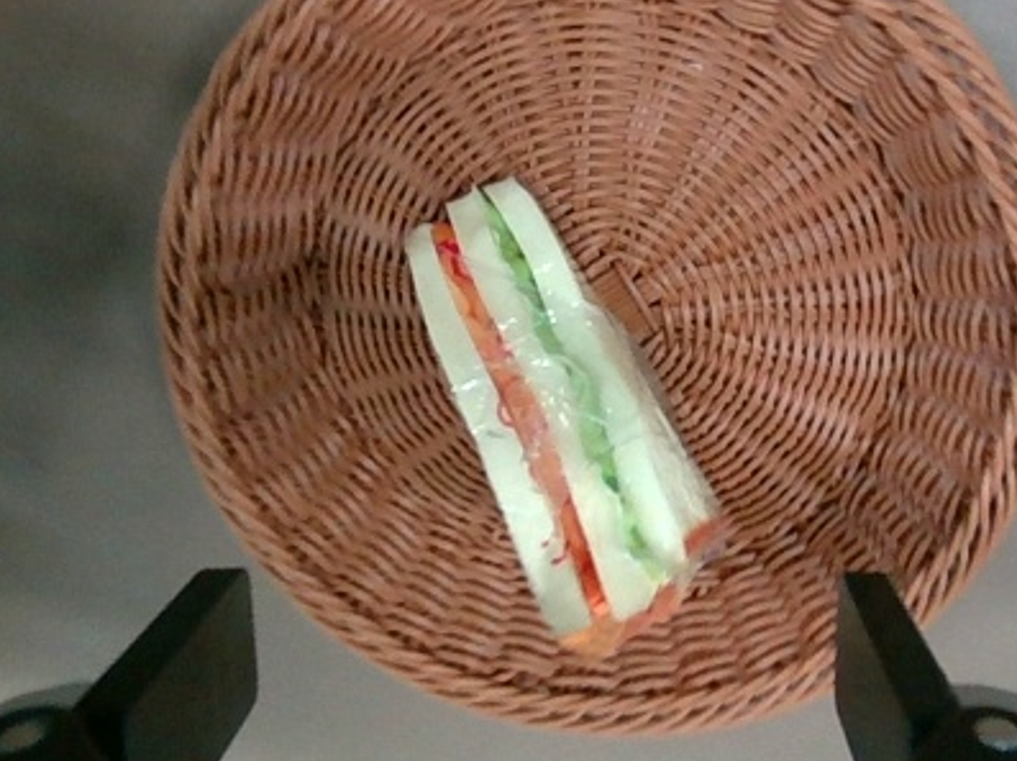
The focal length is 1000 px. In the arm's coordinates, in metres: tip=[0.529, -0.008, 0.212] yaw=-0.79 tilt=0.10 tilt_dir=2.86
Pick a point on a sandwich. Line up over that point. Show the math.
Sandwich: at (562, 406)
Where the gripper would land: (630, 324)
Error right in the image ~ -0.018 m
Error up in the image ~ -0.015 m
Image right, in the arm's axes = (cos(yaw), sin(yaw)) = (cos(-0.79), sin(-0.79)) = (0.704, -0.710)
Image up, in the arm's axes = (-sin(yaw), cos(yaw)) = (0.710, 0.704)
Move = error right * image right + error up * image up = -0.018 * (0.704, -0.710) + (-0.015) * (0.710, 0.704) = (-0.023, 0.002) m
Target = tip + move = (0.529, -0.008) + (-0.023, 0.002) = (0.506, -0.006) m
Distance to move = sqrt((-0.023)**2 + 0.002**2) = 0.023 m
Lined up before moving (within 0.02 m)? 0.023 >= 0.02, so no
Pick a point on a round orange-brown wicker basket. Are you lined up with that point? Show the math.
Round orange-brown wicker basket: at (877, 152)
Where the gripper would land: (630, 324)
Error right in the image ~ 0.081 m
Error up in the image ~ 0.051 m
Image right, in the arm's axes = (cos(yaw), sin(yaw)) = (cos(-0.79), sin(-0.79)) = (0.704, -0.710)
Image up, in the arm's axes = (-sin(yaw), cos(yaw)) = (0.710, 0.704)
Move = error right * image right + error up * image up = 0.081 * (0.704, -0.710) + 0.051 * (0.710, 0.704) = (0.093, -0.022) m
Target = tip + move = (0.529, -0.008) + (0.093, -0.022) = (0.622, -0.030) m
Distance to move = sqrt(0.093**2 + (-0.022)**2) = 0.096 m
Lined up (within 0.02 m)? 0.096 >= 0.02, so no
